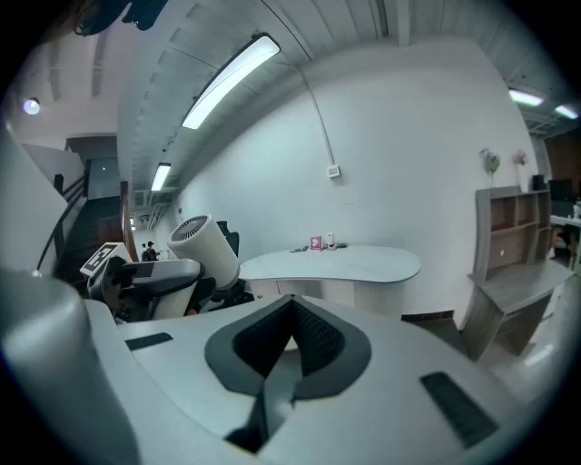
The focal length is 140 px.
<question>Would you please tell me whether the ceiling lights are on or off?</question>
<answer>Switched on</answer>
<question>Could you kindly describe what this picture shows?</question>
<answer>A wide-angle view over a dark-tipped gripper shows a room with a rounded white table against a pale wall, a white cylinder with a vented end on the left, and a grey desk with shelves on the right.</answer>
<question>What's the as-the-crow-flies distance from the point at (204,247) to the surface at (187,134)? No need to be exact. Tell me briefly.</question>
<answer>Somewhere around 2.62m.</answer>
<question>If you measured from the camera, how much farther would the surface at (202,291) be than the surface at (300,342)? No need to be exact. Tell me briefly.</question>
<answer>Looks like 0.06m.</answer>
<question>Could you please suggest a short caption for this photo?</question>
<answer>Fisheye view of a white-walled workspace</answer>
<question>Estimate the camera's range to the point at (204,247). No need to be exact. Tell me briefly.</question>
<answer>About 0.15m from the camera.</answer>
